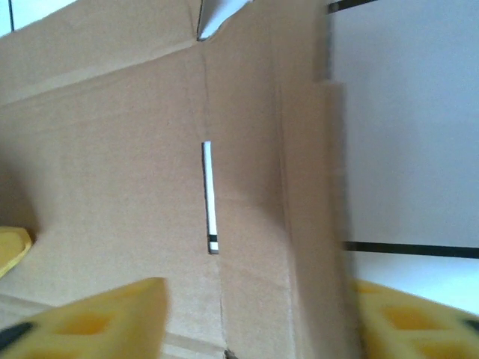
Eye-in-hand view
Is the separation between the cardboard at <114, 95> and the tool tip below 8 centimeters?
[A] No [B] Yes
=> [A] No
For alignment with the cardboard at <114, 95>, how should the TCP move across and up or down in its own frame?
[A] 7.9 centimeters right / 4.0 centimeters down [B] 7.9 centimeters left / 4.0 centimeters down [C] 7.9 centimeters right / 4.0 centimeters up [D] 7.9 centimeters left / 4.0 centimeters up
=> [D] 7.9 centimeters left / 4.0 centimeters up
